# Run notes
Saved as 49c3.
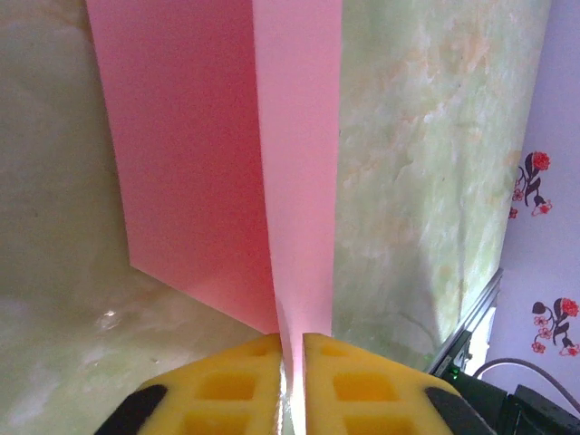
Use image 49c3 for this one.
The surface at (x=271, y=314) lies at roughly 8.5 centimeters from the camera.
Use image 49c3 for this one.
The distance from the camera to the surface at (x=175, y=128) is 7.8 centimeters.
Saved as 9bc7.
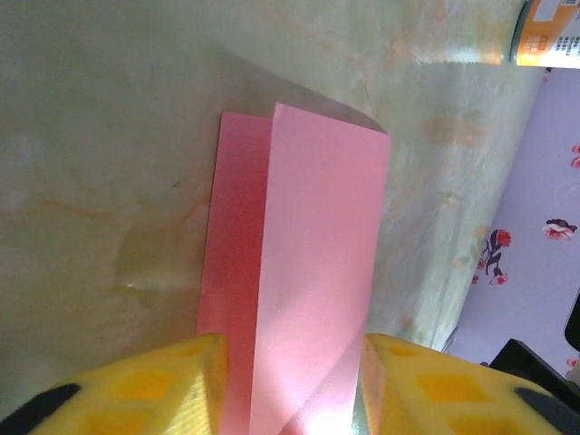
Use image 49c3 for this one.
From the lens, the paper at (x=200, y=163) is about 7.9 centimeters away.
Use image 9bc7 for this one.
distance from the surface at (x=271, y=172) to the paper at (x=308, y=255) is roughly 3.0 centimeters
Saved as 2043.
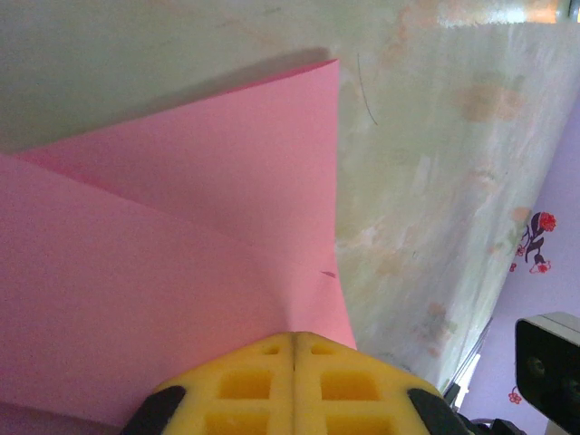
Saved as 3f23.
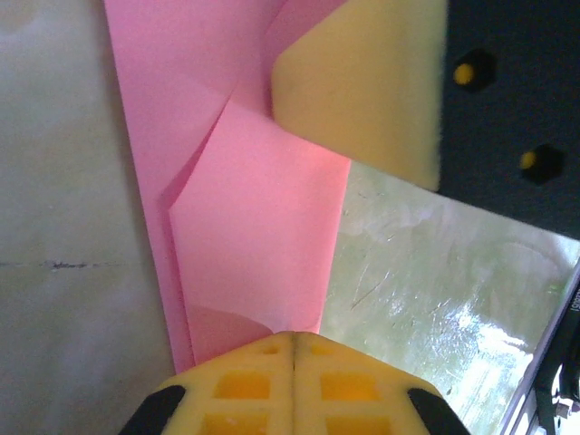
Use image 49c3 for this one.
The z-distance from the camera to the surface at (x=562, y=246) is 56.0 centimeters.
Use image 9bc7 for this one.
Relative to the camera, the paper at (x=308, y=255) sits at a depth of 9.9 centimeters.
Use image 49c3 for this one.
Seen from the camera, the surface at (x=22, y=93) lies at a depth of 7.3 centimeters.
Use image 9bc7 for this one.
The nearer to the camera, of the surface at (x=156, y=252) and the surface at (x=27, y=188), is the surface at (x=27, y=188).
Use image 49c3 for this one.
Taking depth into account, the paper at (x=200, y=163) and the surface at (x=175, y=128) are 1.0 centimeters apart.
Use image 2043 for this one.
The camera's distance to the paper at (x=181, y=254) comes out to 6.0 centimeters.
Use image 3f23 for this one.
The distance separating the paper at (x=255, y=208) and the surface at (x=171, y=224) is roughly 2.0 centimeters.
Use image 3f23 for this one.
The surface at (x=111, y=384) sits 6.8 centimeters from the camera.
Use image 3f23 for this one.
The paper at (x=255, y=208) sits 8.5 centimeters from the camera.
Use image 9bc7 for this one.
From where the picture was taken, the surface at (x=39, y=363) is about 6.7 centimeters away.
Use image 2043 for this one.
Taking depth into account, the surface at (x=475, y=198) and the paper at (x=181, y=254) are 20.4 centimeters apart.
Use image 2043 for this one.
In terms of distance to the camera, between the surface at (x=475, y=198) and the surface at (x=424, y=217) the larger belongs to the surface at (x=475, y=198).
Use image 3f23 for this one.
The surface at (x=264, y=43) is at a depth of 8.1 centimeters.
